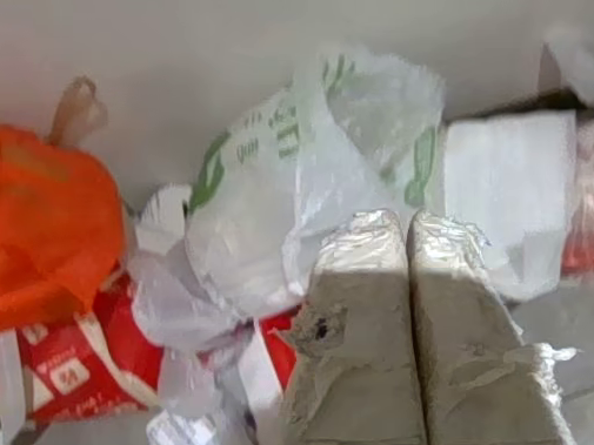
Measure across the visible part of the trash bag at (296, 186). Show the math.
Physical size ≈ 32.4 cm
Endpoints: (193, 268), (436, 76)
Size in pixels = √((436 - 193)² + (268 - 76)²) = 310 px
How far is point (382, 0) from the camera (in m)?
0.774
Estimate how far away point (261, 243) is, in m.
0.696
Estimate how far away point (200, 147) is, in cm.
86.5
